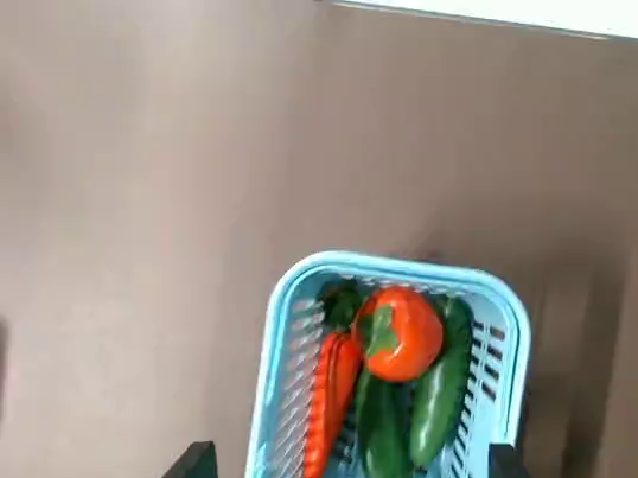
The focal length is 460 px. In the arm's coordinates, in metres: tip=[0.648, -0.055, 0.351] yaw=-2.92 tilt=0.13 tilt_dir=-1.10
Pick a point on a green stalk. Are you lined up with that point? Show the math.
Green stalk: at (380, 331)
Spot straight below the gripper: (382, 349)
Error right in the picture ≈ -0.003 m
Error up in the picture ≈ 0.016 m
Picture right, in the arm's axes = (cos(yaw), sin(yaw)) = (cos(-2.92), sin(-2.92)) = (-0.976, -0.220)
Picture up, in the arm's axes = (-sin(yaw), cos(yaw)) = (0.220, -0.976)
Move = error right × picture right + error up × picture up = -0.003 × (-0.976, -0.220) + 0.016 × (0.220, -0.976) = (0.006, -0.015) m
Target = tip + move = (0.648, -0.055) + (0.006, -0.015) = (0.654, -0.070) m
Distance to move = √(0.006² + (-0.015)²) = 0.016 m
Lined up (within 0.02 m)? 0.016 < 0.02, so yes
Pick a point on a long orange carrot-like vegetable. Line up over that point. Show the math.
Long orange carrot-like vegetable: at (326, 403)
Spot straight below the gripper: (382, 349)
Error right in the picture ≈ -0.059 m
Error up in the picture ≈ -0.061 m
Picture right, in the arm's axes = (cos(yaw), sin(yaw)) = (cos(-2.92), sin(-2.92)) = (-0.976, -0.220)
Picture up, in the arm's axes = (-sin(yaw), cos(yaw)) = (0.220, -0.976)
Move = error right × picture right + error up × picture up = -0.059 × (-0.976, -0.220) + (-0.061) × (0.220, -0.976) = (0.044, 0.073) m
Target = tip + move = (0.648, -0.055) + (0.044, 0.073) = (0.692, 0.018) m
Distance to move = √(0.044² + 0.073²) = 0.085 m
Lined up already (within 0.02 m)? 0.085 ≥ 0.02, so no
